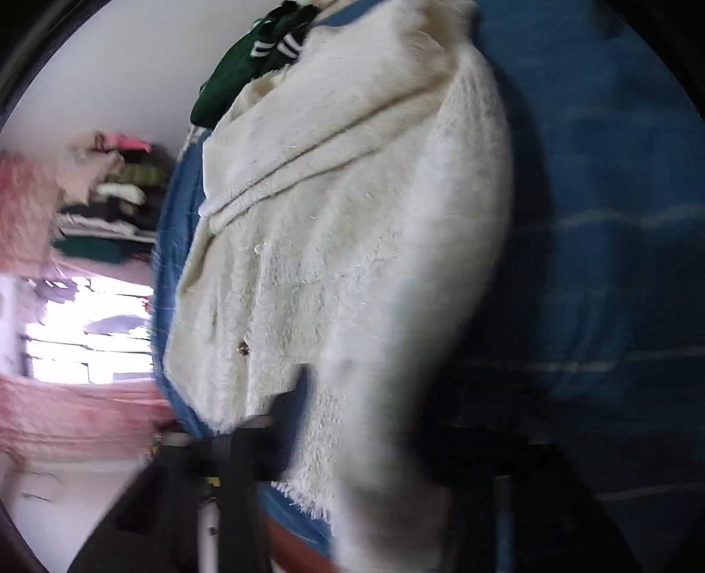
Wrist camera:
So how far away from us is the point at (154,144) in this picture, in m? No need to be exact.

around 1.25 m

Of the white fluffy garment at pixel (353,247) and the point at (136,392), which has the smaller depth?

the white fluffy garment at pixel (353,247)

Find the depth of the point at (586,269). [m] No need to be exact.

around 0.07 m

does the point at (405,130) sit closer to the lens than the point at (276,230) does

yes

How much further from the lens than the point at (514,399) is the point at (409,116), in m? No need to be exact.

around 0.05 m

